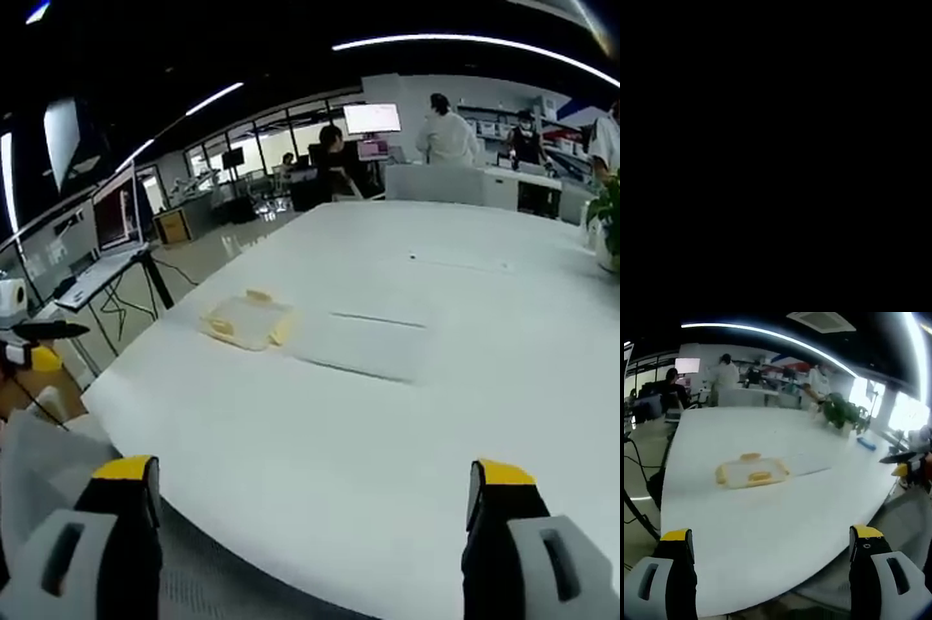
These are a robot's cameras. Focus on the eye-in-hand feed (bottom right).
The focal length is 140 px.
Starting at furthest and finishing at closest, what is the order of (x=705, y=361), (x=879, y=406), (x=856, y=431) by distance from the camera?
(x=879, y=406) → (x=705, y=361) → (x=856, y=431)

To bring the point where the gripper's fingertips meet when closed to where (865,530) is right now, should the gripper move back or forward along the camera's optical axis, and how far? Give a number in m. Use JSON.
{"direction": "back", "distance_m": 0.038}

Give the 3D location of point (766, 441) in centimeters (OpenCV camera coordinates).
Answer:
(-4.8, -10.7, 58.3)

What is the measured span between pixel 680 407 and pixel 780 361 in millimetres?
4242

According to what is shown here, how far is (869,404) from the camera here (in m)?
1.94

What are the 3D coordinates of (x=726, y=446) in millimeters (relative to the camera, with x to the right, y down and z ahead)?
(-193, -71, 482)

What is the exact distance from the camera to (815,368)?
57.20 inches

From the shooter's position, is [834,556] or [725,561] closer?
[725,561]

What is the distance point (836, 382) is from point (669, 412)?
19.229 feet

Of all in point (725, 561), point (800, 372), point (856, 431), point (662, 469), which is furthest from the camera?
point (800, 372)

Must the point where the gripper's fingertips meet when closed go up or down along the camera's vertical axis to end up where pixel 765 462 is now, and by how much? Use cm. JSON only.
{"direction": "up", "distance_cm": 6.2}

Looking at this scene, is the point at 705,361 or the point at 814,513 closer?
the point at 814,513

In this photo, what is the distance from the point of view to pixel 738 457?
1.447ft

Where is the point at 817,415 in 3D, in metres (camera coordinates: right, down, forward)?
(0.356, -0.454, 1.124)

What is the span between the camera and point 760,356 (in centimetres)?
360.6

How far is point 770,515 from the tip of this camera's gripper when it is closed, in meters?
0.17

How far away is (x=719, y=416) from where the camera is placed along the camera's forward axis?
0.78m

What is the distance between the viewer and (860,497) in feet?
1.28

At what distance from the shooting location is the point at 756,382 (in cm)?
366.1

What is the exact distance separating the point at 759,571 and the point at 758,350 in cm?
534.0

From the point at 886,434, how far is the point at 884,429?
0.19 m

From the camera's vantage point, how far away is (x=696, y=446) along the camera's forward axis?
1.467ft

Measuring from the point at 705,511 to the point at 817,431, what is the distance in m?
0.83

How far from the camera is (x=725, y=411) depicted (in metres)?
0.89

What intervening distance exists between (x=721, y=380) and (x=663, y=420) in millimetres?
1157

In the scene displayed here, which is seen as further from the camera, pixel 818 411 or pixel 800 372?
pixel 800 372

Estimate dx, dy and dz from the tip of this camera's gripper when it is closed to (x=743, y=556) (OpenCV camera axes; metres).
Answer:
(-0.051, 0.108, 0.072)
